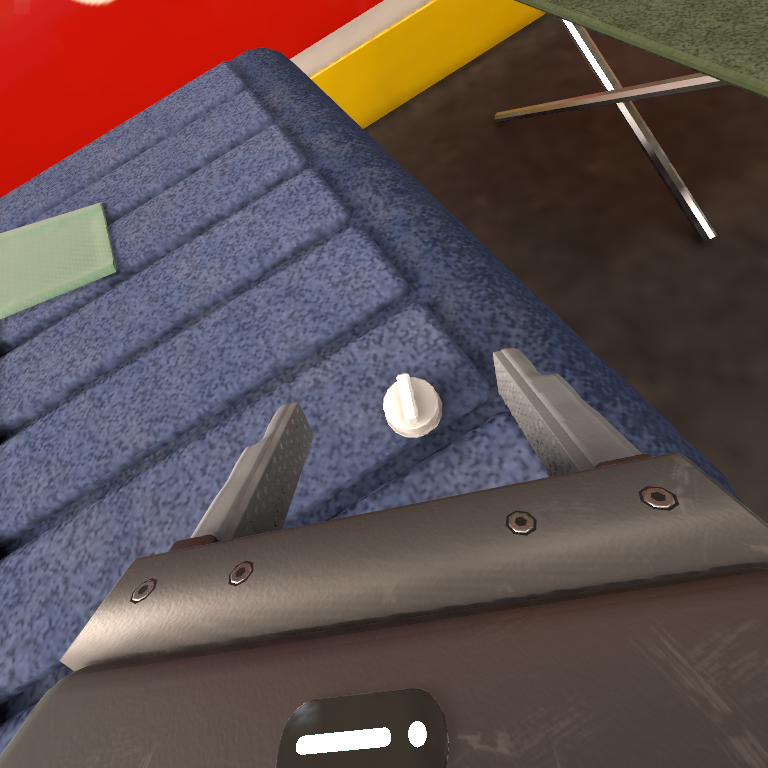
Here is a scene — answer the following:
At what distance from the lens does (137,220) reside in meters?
0.39

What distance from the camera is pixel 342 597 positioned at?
5.2cm

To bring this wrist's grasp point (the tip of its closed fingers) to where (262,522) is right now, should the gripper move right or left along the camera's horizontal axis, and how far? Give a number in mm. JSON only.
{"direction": "left", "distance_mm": 43}

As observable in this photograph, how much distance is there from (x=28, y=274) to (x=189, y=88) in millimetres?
345

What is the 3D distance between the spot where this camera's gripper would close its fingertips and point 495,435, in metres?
0.09

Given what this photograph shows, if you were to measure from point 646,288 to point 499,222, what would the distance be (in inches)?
13.17

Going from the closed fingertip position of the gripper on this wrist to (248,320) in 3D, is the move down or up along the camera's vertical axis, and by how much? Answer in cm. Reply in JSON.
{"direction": "up", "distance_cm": 6.1}

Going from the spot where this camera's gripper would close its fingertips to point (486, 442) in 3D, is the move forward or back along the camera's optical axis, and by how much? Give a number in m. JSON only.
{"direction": "forward", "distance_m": 0.060}

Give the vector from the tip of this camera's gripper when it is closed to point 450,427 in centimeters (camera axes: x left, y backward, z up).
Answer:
(-3.9, -7.8, -2.4)

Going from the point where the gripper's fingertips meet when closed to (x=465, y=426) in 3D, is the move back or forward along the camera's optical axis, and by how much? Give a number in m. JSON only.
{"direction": "forward", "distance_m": 0.076}

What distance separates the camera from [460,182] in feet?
2.83

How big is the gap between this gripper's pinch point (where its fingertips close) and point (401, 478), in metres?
0.09

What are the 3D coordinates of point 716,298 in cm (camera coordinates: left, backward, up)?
(-60.4, -61.2, 15.5)

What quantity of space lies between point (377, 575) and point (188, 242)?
1.345 feet

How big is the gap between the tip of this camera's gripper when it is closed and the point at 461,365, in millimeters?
98

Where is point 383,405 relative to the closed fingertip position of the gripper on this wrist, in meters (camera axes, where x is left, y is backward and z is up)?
(0.006, -0.085, -0.010)

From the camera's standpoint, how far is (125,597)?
0.07m

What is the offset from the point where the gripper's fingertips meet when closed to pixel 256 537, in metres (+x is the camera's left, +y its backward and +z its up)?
(0.032, 0.084, -0.026)

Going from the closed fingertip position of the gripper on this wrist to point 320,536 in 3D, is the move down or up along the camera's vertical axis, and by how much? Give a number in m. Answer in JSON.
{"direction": "down", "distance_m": 0.023}

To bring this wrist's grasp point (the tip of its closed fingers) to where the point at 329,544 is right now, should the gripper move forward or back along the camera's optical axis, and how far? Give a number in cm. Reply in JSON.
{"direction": "back", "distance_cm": 9.1}
